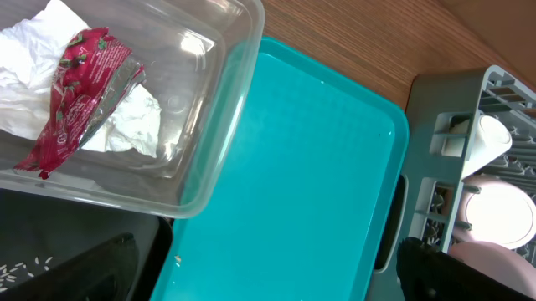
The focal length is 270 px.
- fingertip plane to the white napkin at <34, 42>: 16.2 centimetres
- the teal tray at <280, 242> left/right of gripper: right
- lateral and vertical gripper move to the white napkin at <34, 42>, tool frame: left: 18.8 centimetres, up: 5.6 centimetres
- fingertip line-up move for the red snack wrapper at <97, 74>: left: 13.4 centimetres, up: 3.3 centimetres
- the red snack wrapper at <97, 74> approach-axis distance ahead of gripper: 14.5 centimetres
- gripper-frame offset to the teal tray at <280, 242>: right: 1.4 centimetres, down: 19.2 centimetres, forward: 19.8 centimetres
